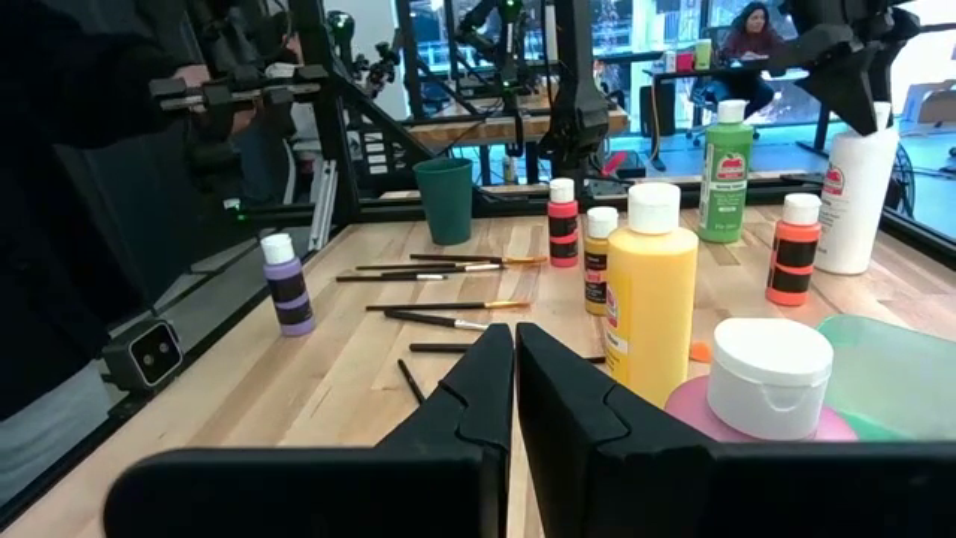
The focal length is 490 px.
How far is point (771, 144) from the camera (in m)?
3.725
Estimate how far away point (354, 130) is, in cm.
78.7
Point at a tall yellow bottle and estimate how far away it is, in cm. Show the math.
Location: (652, 247)
Edge pixels: (608, 291), (694, 298)
Apparent span = √((694 − 608)² + (298 − 291)²) = 86 px
Actual span ≈ 4.7 cm
Distance = focal length × actual span ÷ apparent span = 490 × 4.7 ÷ 86 = 26.8 cm
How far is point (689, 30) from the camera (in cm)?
365.6
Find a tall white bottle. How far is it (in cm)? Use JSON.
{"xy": [864, 154], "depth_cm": 44.4}
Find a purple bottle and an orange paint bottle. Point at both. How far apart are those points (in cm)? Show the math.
Purple bottle: pixel (284, 266), depth ≈ 45.7 cm
Orange paint bottle: pixel (798, 226), depth ≈ 42.2 cm
Difference in the image plane ≈ 46.3 cm
Depth difference = 45.7 − 42.2 = 3.5 cm
Distance = √(difference in the image plane² + depth difference²) = √(46.3² + 3.5²) = 46.4 cm
